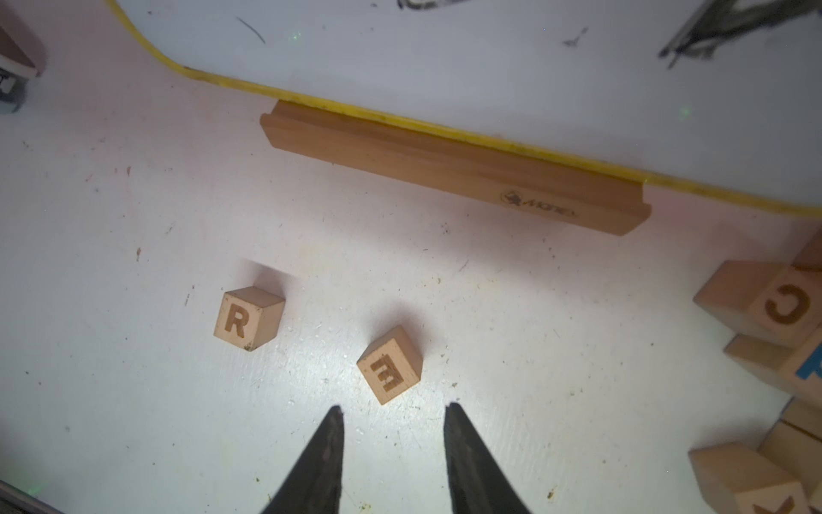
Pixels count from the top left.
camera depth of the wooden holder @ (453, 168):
14.6cm.
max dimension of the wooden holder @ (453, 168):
20.3cm.
